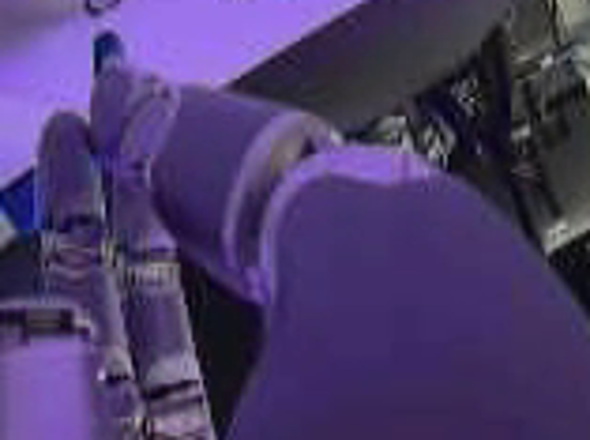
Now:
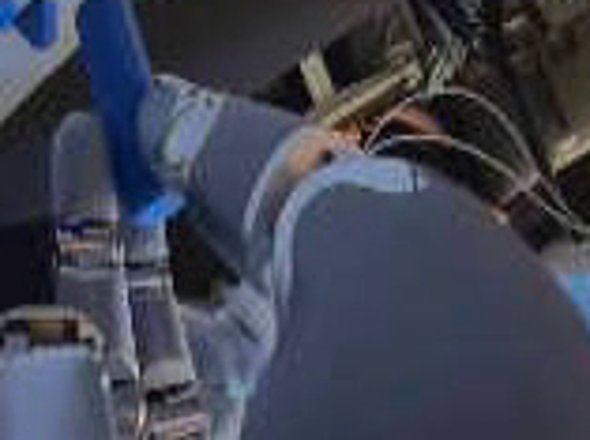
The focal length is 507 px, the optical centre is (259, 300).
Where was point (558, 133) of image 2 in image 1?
[550, 218]
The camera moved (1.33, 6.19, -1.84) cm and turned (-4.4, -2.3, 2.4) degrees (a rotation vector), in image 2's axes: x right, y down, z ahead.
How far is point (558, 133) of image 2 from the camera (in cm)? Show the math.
Same point in image 1: (550, 218)
Lens distortion: too large to triangulate
Estimated depth ≈ 129.5 cm
